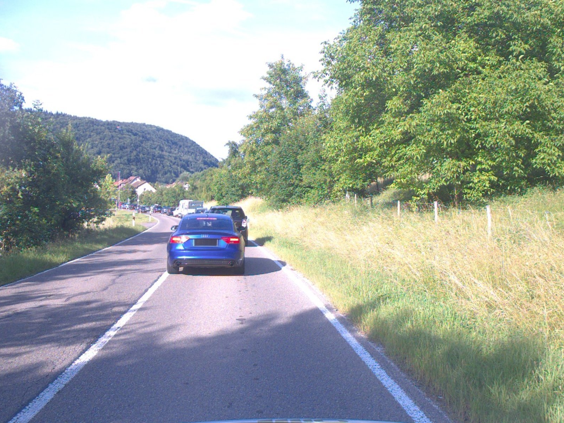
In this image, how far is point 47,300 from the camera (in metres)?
9.34

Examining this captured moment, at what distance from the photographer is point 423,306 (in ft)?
26.3

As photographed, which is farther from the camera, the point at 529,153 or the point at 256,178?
the point at 256,178

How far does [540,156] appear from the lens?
1874 centimetres

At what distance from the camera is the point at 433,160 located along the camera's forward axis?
19096mm

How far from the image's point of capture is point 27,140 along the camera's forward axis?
20.8 meters

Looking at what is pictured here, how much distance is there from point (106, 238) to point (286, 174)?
22988 mm

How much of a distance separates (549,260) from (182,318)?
548 cm

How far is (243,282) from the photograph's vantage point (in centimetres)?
1208

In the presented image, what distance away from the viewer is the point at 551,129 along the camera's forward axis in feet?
65.0

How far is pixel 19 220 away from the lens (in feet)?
64.4

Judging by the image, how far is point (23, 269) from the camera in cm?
1314

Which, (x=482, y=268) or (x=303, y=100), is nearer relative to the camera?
(x=482, y=268)

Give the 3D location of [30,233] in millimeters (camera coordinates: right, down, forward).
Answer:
(-8600, 718, 19333)

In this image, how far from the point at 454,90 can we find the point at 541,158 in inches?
139

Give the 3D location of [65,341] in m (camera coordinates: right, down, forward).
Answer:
(-2.52, 1.44, 6.58)

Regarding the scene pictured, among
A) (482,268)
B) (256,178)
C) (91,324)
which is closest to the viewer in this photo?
(91,324)

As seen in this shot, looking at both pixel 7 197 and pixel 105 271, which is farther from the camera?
pixel 7 197

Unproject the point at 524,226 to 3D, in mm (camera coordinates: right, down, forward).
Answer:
(5545, 334, 13095)

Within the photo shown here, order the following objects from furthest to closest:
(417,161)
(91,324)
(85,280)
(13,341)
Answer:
(417,161), (85,280), (91,324), (13,341)

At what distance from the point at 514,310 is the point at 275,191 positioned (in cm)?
3977

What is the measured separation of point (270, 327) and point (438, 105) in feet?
39.3

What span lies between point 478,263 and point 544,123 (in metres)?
12.9
